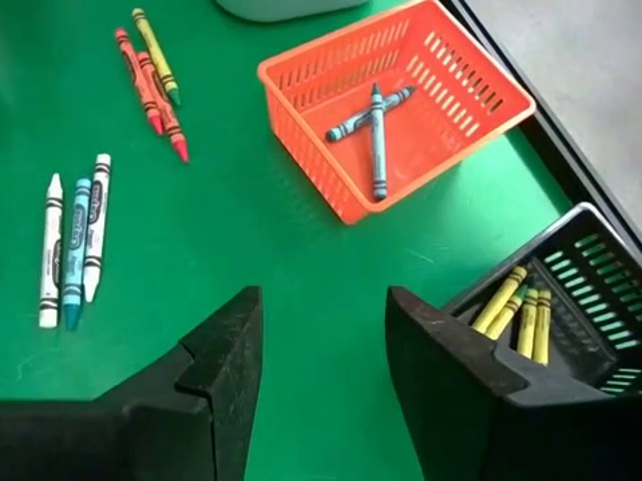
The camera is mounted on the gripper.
### I want to know how far the orange tray near (428, 60) is from the camera. In millimetres, please.
330 mm.

### I need to know which is nearer the camera, the point at (627, 60) or the point at (174, 425).
The point at (174, 425).

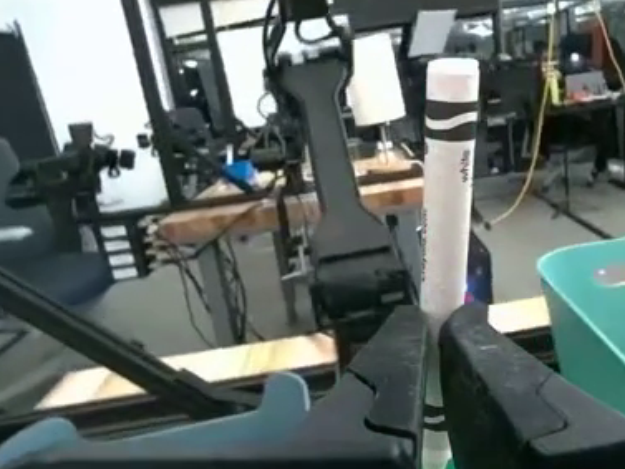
### I want to know how far the point at (581, 125) is from the camera. In millimetres, please.
3938 mm.

### I need to know which is nearer the camera, the point at (491, 398) or the white crayon near (448, 181).
The point at (491, 398).

